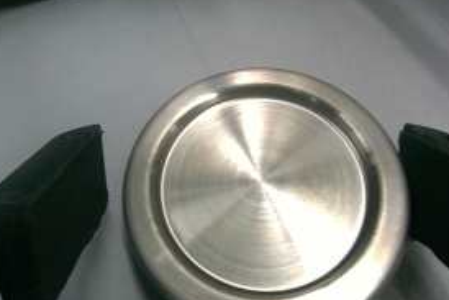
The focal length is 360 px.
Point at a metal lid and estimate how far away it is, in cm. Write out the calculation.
Position in the image: (267, 200)
Edges: (125, 193), (405, 193)
Apparent size = 405 - 125 = 280 px
True size ≈ 6.8 cm
Distance from the camera = focal length · true size / apparent size = 360 · 6.8 / 280 = 8.7 cm
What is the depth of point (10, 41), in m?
0.151
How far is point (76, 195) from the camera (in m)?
0.075
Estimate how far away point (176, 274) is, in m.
0.081
